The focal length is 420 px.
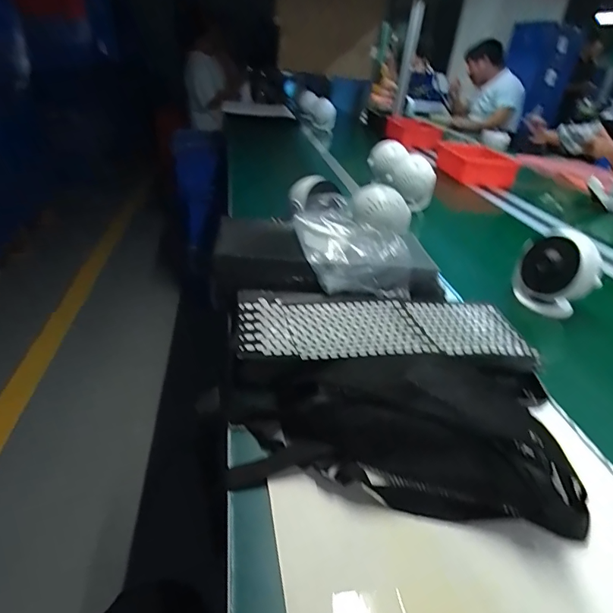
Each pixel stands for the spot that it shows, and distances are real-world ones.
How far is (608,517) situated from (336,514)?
0.828ft

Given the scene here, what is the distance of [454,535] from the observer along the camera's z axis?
1.160 feet

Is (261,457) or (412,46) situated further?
(412,46)

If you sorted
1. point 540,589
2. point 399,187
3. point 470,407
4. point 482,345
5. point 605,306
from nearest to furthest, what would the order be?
point 540,589 → point 470,407 → point 482,345 → point 605,306 → point 399,187

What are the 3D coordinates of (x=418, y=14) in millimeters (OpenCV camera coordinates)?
(491, -1282, 1859)

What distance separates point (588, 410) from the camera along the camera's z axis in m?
0.883

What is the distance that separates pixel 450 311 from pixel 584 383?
0.500 m

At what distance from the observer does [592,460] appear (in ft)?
1.452

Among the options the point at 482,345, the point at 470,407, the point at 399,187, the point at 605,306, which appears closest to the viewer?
the point at 470,407

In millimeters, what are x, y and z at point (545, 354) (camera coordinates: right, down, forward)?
(518, 104, 918)

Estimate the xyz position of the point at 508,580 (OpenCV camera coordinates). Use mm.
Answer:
(155, 210, 325)

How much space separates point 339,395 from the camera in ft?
1.366

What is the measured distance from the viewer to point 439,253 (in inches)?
57.42

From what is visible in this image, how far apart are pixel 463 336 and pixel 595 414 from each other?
0.548 meters

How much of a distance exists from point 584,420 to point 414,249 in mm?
603

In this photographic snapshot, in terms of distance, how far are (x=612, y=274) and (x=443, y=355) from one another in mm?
561

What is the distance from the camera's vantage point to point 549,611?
31.0 centimetres

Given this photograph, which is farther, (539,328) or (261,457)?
(539,328)

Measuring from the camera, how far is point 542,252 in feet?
2.321

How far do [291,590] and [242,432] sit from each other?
0.512 ft

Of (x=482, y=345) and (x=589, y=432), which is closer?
(x=482, y=345)

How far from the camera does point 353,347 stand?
500 mm

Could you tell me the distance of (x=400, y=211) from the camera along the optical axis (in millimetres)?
798
